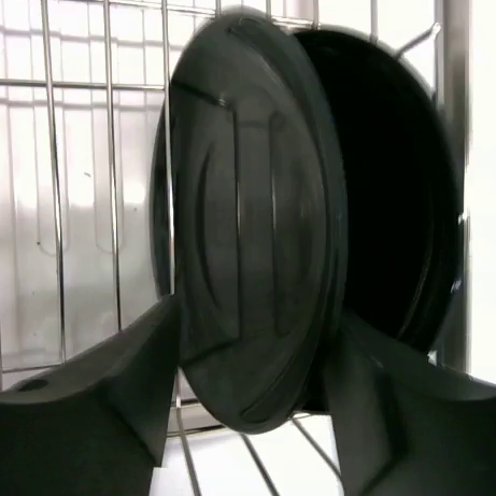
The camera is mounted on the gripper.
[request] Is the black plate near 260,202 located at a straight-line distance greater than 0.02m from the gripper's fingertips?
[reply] yes
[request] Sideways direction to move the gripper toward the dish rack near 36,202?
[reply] left
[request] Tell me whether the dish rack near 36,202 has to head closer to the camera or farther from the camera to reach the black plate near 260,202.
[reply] closer
